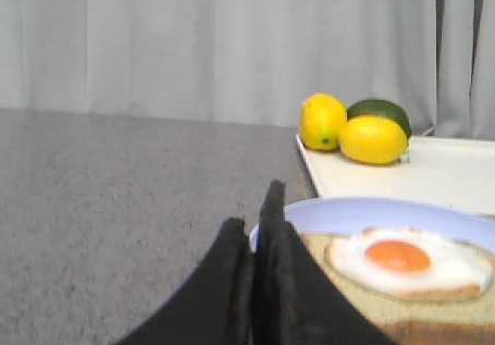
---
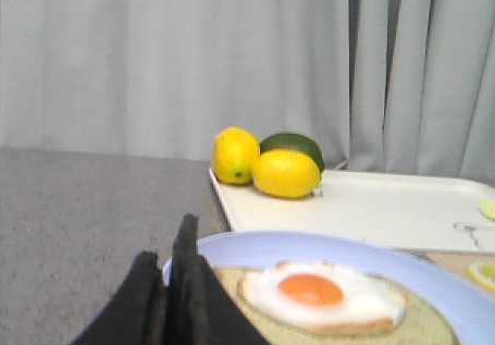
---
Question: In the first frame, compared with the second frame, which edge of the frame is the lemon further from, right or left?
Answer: left

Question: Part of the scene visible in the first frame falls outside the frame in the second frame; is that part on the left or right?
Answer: left

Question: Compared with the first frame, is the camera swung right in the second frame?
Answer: yes

